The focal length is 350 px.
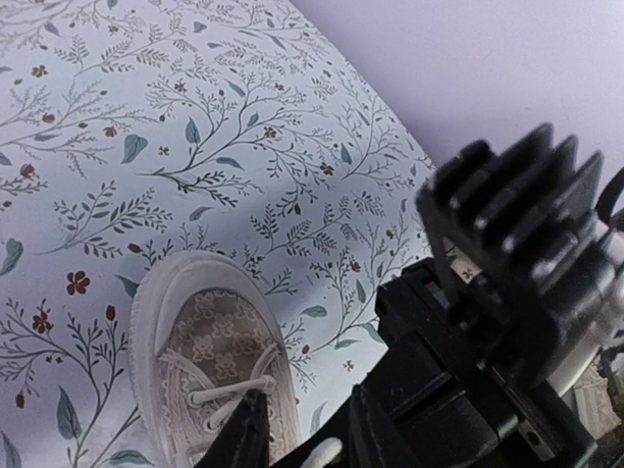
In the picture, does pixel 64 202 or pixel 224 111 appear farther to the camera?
pixel 224 111

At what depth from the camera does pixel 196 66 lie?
0.336m

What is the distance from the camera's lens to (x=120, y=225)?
220mm

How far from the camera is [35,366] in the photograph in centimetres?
14.8

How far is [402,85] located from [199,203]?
0.472m

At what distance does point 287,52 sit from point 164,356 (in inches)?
17.55

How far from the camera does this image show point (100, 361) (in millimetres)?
174

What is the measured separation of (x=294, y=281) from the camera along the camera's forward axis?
0.948ft

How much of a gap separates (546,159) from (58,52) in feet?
1.223

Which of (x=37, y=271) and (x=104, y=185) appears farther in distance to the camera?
(x=104, y=185)

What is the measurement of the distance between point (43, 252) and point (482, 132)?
62.4 centimetres

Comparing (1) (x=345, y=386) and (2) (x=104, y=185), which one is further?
(1) (x=345, y=386)

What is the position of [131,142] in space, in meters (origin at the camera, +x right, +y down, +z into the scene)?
(-0.148, -0.075, 0.252)

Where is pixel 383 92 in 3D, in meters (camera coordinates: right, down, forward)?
(0.135, -0.265, 0.606)

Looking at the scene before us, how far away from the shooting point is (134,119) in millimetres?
262

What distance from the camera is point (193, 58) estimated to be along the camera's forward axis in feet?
1.115

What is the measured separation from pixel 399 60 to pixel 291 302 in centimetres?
49.6

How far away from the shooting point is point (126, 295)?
20.3 cm

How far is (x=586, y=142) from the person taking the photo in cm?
44.2

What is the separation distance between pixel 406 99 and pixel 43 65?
0.562m

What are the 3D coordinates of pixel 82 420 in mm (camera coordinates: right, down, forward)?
(-132, 109, 151)

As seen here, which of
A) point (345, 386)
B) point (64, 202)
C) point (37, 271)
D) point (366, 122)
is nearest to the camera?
point (37, 271)

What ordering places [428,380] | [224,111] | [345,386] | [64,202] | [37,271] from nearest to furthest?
[428,380] → [37,271] → [64,202] → [345,386] → [224,111]
